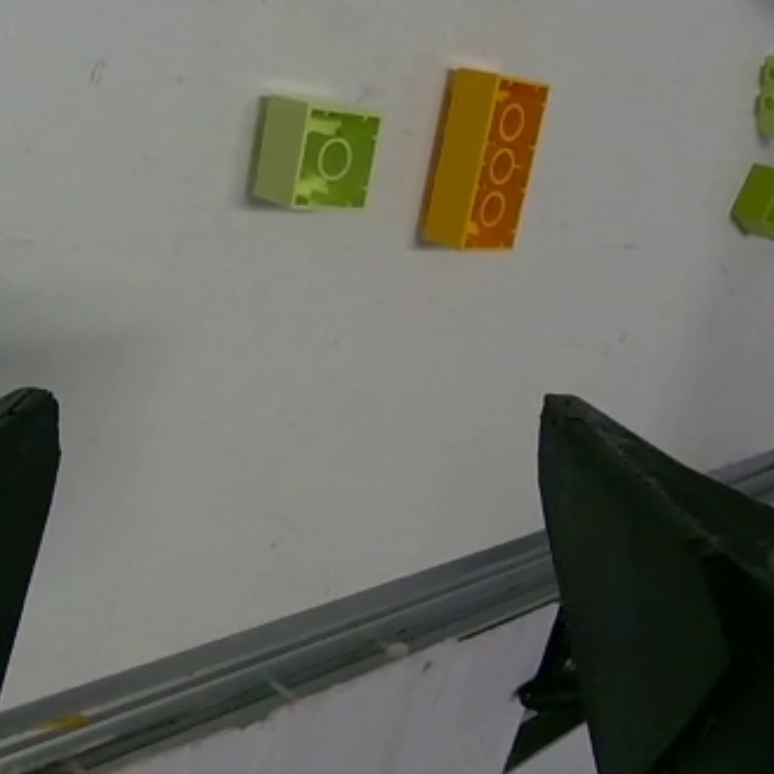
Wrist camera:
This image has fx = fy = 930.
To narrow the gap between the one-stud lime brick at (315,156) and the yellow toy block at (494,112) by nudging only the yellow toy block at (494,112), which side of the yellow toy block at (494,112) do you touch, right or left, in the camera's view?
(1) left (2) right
2
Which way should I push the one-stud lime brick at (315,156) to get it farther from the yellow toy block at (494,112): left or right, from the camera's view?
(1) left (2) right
1
